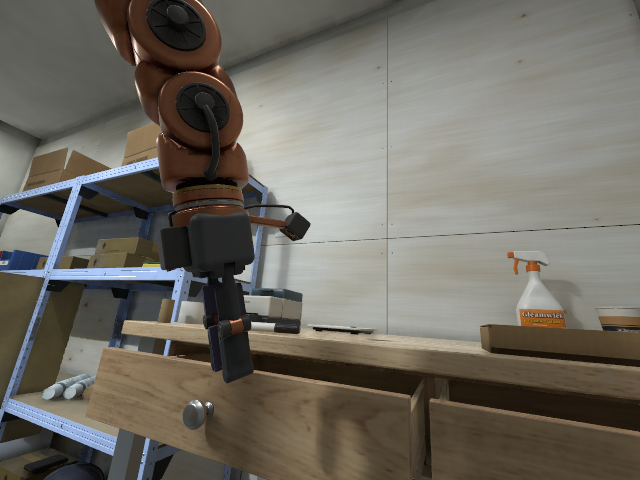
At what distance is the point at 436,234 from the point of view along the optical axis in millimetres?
1071

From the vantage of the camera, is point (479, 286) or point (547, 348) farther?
point (479, 286)

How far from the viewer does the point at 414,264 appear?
1.07 metres

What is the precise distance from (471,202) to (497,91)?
48.8 cm

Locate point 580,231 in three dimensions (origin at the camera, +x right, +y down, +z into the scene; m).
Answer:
(0.828, -0.027, 0.895)

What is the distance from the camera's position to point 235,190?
0.26 meters

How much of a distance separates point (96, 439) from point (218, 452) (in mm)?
888

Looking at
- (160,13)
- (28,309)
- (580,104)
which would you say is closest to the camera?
(160,13)

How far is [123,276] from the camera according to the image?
3.581ft

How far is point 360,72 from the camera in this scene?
145.5 cm

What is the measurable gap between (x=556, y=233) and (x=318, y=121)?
44.50 inches

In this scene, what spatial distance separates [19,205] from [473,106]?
2.79 m

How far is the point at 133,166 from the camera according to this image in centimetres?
129.3

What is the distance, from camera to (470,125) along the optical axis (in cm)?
113.9

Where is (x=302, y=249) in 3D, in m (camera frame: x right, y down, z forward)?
(-0.080, 0.044, 1.291)

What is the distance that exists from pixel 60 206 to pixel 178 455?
1.77 metres

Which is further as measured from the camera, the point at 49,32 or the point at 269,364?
the point at 49,32

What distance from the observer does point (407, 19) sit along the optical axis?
1.43 meters

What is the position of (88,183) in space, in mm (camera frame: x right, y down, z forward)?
(-1174, -287, 1428)

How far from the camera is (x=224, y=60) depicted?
75.89 inches

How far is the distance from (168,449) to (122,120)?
99.28 inches

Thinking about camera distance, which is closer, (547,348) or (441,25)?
(547,348)

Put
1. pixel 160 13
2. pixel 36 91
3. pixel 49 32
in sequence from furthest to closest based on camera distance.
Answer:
pixel 36 91 > pixel 49 32 > pixel 160 13
